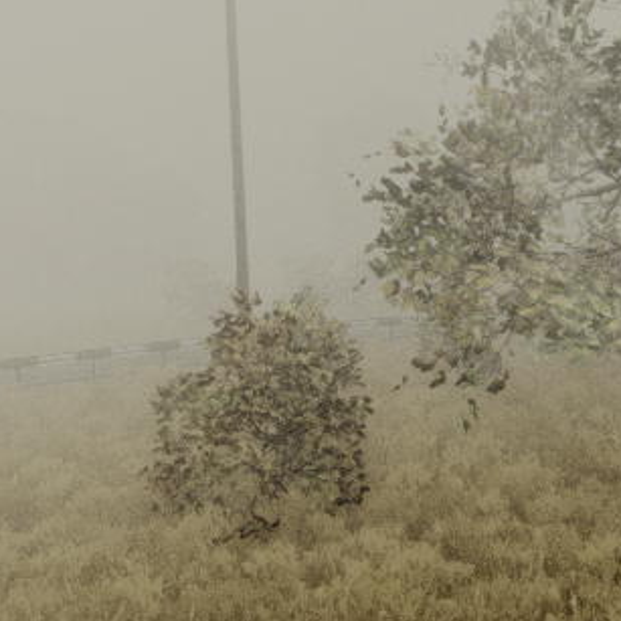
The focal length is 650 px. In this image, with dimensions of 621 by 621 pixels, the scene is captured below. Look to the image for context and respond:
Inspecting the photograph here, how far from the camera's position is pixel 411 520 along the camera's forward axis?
8.31m

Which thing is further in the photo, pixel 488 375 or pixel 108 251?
pixel 108 251

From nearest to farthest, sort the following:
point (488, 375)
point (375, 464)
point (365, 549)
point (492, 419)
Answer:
1. point (365, 549)
2. point (375, 464)
3. point (492, 419)
4. point (488, 375)

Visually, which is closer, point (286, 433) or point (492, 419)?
point (286, 433)

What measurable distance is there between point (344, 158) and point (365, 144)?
6.72 meters

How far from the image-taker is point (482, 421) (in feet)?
36.4

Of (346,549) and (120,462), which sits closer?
(346,549)

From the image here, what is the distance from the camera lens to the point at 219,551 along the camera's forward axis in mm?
7426

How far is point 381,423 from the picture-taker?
39.0 ft

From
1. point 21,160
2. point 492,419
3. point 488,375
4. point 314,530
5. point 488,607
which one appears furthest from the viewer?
point 21,160

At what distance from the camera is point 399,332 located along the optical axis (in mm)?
24940

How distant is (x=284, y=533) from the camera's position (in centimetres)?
820

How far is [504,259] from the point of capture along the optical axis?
8758mm

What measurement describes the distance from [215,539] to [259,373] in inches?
76.7

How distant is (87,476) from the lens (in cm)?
1084

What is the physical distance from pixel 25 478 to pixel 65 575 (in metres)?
4.33
